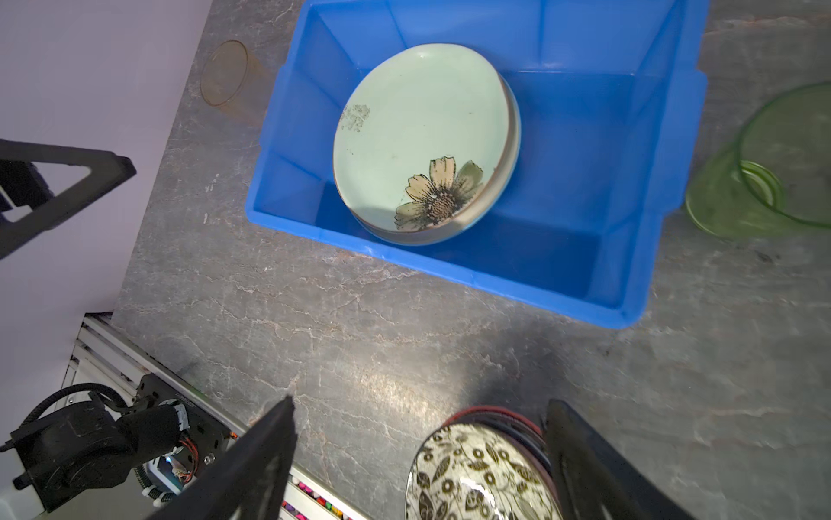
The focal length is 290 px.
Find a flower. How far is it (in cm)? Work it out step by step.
Position in the image: (442, 201)
Edges: (396, 225), (473, 163)
Size in the image = √((473 − 396)² + (225 − 163)²) = 99 px
True size ≈ 9.8 cm
Distance = focal length × true size ÷ size in the image = 290 × 9.8 ÷ 99 = 28.7 cm
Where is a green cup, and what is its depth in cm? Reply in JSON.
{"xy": [764, 171], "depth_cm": 24.5}
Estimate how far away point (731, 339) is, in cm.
24.0
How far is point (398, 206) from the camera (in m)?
0.31
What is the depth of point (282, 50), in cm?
47.2
